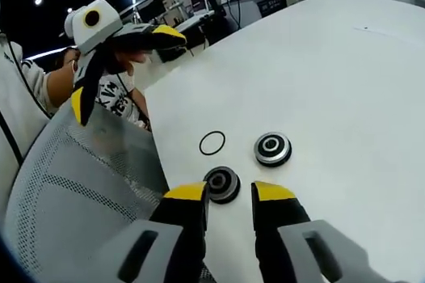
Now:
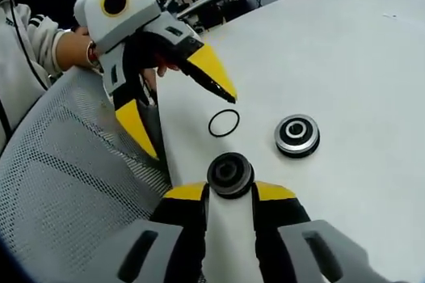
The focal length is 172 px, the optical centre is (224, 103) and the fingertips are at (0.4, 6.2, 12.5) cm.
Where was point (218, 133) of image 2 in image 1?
[208, 152]
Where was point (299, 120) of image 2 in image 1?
[273, 137]
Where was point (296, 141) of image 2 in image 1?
[272, 153]
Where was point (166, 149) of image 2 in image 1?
[163, 167]
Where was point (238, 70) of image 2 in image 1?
[221, 92]
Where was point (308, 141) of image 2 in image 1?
[281, 152]
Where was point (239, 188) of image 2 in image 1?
[228, 195]
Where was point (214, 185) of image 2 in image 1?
[209, 192]
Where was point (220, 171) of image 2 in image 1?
[213, 181]
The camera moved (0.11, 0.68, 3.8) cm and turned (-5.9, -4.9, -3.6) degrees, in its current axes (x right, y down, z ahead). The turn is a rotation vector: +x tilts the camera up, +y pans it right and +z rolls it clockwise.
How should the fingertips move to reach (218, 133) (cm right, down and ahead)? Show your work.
Match in image 1: (208, 152)
Lens distortion: small
Corrected for the turn = (208, 152) rotated by (5.9, 4.9, 3.6) degrees = (221, 133)
Parallax in x = 221 − 218 = 3 px, too small to triangulate
Estimated depth ≈ 20.6 cm
Right of the camera = (x − centre x) × depth / focal length = (218 − 224) × 20.6 / 172 = -0.7 cm
Down from the camera = (y − centre y) × depth / focal length = (133 − 103) × 20.6 / 172 = 3.6 cm
From the fingertips = (right, down, depth) − fingertips = (-0.7, 3.6, 20.6) − (0.4, 6.2, 12.5) = (-1.1, -2.6, 8.1) cm
Between the fingers? no
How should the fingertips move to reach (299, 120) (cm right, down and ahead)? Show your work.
Match in image 1: (273, 137)
Lens distortion: too large to triangulate
Estimated depth ≈ 14.9 cm
Right of the camera ≈ 7.0 cm
Down from the camera ≈ 1.6 cm
From the fingertips = (right, down, depth) − fingertips = (7.0, 1.6, 14.9) − (0.4, 6.2, 12.5) = (6.6, -4.6, 2.4) cm
Between the fingers? no
